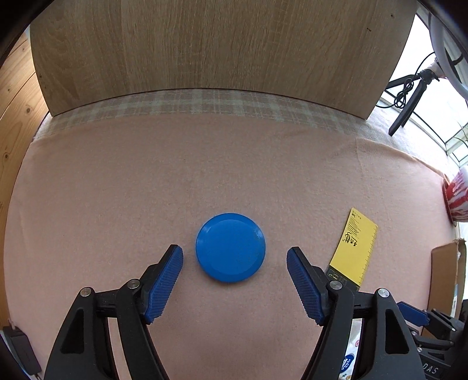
If the two objects switched spots, which would shift left in the camera's view, the blue round lid at pixel (230,245) or the yellow ruler card at pixel (351,256)? Format: JSON Answer: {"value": "the yellow ruler card"}
If a wiper moved leftward across the whole photo, which would it pass later, the blue round lid at pixel (230,245) or the yellow ruler card at pixel (351,256)? Format: JSON Answer: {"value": "the blue round lid"}
